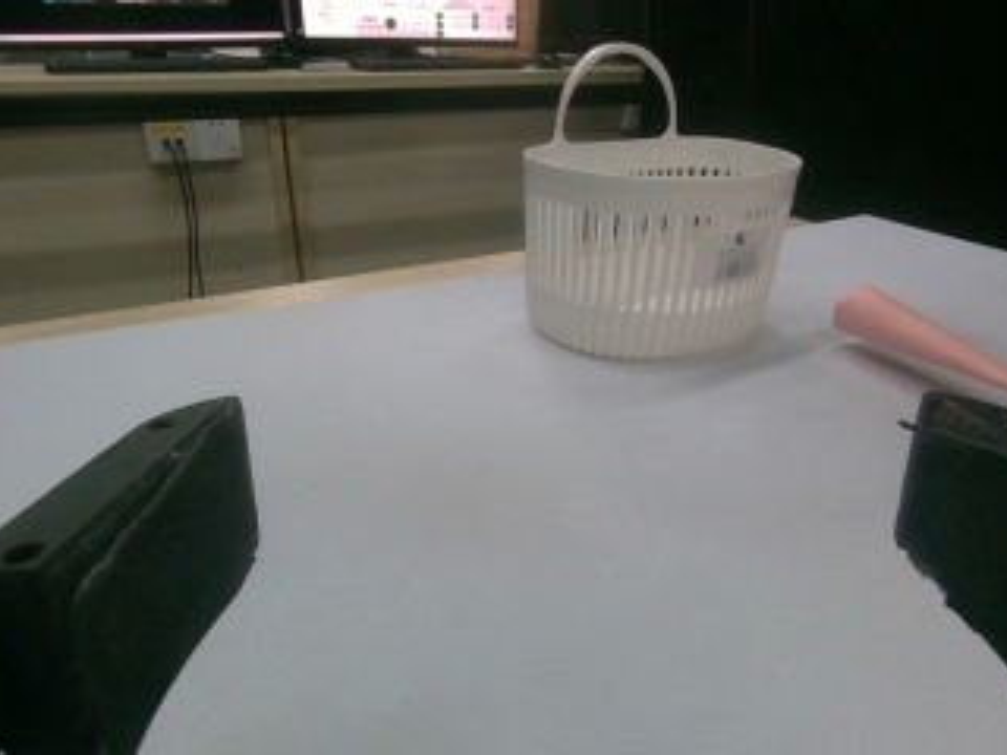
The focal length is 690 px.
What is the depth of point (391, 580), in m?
0.226
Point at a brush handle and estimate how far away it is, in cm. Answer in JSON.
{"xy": [870, 316], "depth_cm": 37.0}
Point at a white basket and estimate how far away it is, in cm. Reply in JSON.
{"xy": [656, 212], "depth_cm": 32.8}
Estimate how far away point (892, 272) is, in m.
0.515
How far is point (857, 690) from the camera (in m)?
0.191
